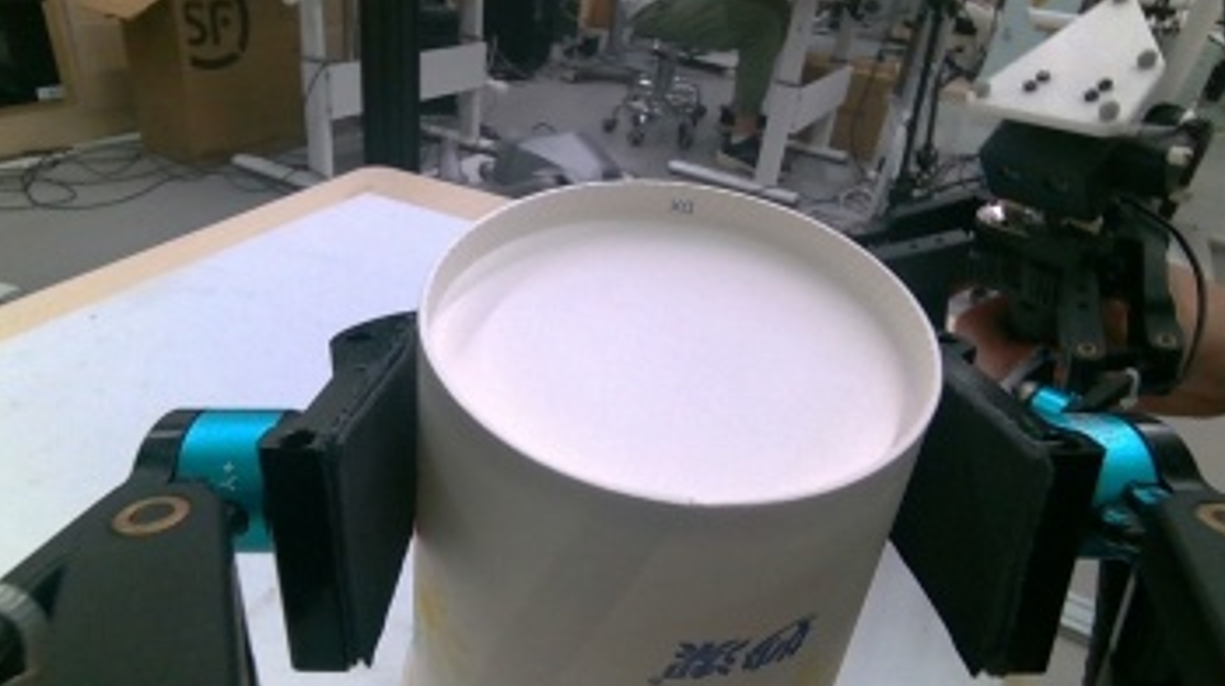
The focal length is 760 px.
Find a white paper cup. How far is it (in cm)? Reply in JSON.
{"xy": [680, 369], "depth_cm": 8.7}
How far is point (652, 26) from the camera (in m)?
2.862
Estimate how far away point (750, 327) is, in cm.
9.3
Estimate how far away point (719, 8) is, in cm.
273.8
